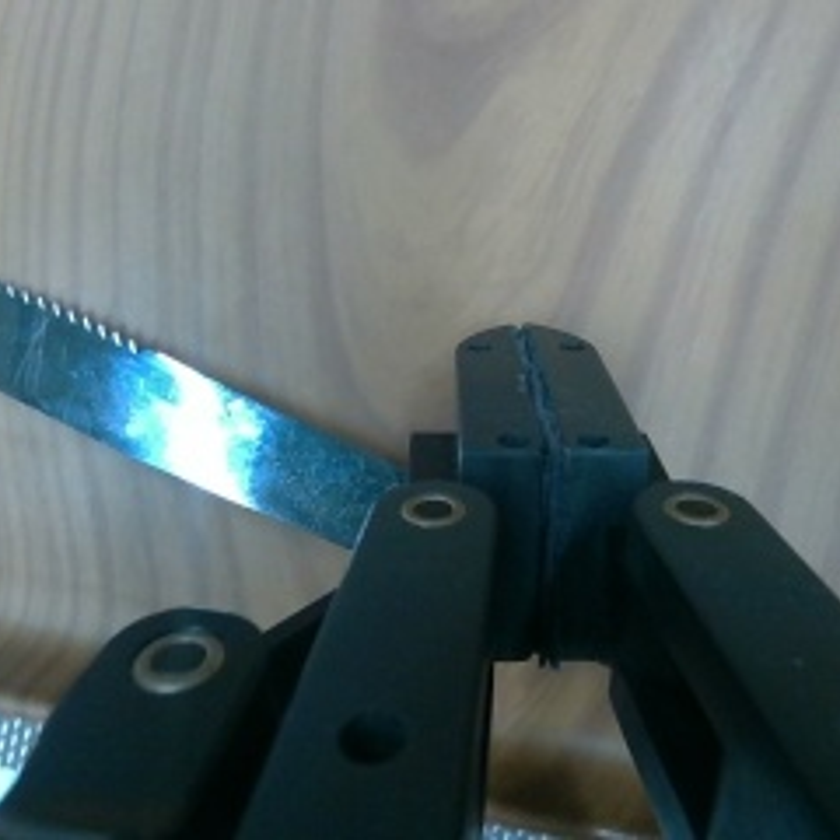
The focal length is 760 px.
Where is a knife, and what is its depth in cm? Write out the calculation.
Location: (99, 411)
Endpoints: (70, 425), (116, 330)
Apparent size = √((116 − 70)² + (425 − 330)²) = 106 px
True size ≈ 1.5 cm
Distance from the camera = focal length × true size / apparent size = 760 × 1.5 / 106 = 10.8 cm
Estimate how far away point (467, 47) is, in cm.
10.5
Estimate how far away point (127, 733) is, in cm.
5.3
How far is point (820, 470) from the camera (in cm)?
10.7
